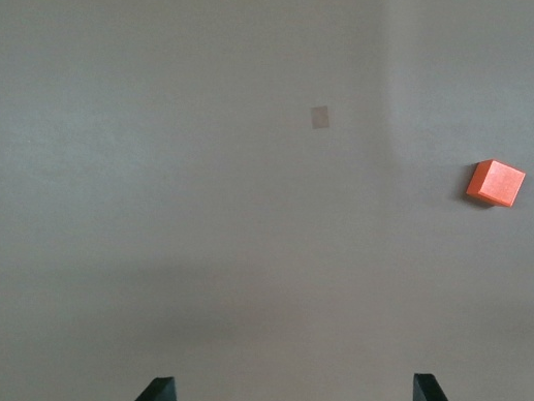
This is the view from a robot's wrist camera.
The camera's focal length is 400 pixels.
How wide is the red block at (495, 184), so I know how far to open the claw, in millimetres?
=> 60
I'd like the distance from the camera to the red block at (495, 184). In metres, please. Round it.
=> 0.53
